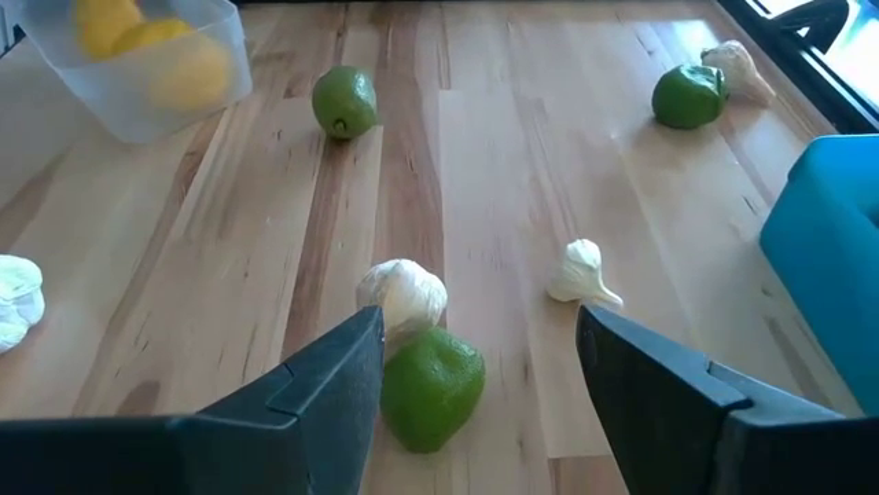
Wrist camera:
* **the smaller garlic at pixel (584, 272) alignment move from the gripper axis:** Right 6 cm, down 4 cm.
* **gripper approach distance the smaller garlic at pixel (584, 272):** 12 cm.
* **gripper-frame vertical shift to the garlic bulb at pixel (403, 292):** Down 4 cm.
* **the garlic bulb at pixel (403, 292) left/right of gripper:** Left.
